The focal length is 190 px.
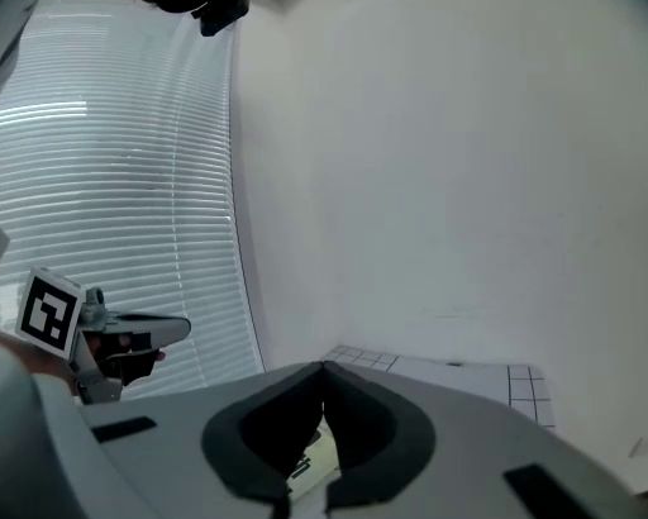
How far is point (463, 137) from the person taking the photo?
1.107 ft

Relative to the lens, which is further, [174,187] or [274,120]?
[274,120]

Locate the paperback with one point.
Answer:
(315, 456)

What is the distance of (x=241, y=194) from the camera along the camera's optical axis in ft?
1.62

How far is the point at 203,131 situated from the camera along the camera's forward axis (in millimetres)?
444

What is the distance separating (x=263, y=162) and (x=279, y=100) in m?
0.34

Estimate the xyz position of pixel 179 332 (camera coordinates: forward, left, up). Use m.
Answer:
(0.182, 0.169, -0.082)

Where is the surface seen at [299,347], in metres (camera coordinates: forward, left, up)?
(0.540, 0.075, -0.266)

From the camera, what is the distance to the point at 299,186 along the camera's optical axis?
25.30 inches

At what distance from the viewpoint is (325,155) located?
0.61m

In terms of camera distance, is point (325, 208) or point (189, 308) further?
point (325, 208)

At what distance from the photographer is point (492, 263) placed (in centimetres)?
33.6

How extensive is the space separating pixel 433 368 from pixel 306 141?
2.775 ft

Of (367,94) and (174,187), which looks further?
(367,94)

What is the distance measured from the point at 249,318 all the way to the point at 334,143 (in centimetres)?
59.5

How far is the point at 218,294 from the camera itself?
437 mm

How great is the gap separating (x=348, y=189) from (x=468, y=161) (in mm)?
335

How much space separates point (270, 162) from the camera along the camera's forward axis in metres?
0.57
